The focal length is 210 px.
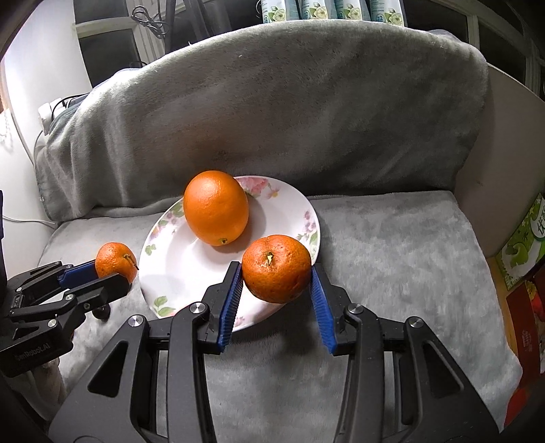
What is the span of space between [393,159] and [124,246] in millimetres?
269

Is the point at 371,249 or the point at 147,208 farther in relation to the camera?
the point at 147,208

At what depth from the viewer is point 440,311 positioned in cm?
12.0

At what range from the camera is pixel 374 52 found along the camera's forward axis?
0.124 metres

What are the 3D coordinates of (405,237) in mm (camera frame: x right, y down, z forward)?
(131, 22, 178)

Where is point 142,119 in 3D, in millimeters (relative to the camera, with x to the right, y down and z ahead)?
(-146, -105, 181)

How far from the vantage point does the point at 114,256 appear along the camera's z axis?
11.9cm

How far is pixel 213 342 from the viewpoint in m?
0.062

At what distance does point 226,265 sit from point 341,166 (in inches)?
6.20

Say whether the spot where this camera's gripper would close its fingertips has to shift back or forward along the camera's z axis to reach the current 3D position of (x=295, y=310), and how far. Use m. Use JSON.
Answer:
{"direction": "forward", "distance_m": 0.026}

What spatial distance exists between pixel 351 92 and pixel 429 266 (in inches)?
6.88

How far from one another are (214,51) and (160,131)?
103 mm

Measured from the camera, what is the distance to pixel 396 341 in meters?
0.061

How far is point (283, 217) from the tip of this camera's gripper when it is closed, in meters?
0.086

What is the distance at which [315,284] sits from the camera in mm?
106

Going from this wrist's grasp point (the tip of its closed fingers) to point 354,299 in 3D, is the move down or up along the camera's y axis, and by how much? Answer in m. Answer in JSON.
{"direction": "down", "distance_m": 0.032}

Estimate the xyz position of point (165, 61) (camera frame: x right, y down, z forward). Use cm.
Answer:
(-10.9, -15.3, 14.6)

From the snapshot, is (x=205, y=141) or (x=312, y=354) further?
(x=205, y=141)

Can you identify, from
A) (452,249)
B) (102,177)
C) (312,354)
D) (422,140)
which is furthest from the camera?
(102,177)

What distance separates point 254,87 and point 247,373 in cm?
23.7

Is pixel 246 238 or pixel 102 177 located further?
pixel 102 177

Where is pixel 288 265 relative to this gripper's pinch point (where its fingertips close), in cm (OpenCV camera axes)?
(0.6, -1.1, -2.6)

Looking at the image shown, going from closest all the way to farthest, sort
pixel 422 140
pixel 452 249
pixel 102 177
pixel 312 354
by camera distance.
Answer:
pixel 312 354 → pixel 452 249 → pixel 422 140 → pixel 102 177

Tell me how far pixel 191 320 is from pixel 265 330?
98 mm

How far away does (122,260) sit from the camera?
122 millimetres

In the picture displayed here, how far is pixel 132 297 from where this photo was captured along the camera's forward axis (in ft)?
0.603

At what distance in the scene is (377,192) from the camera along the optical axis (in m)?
0.229
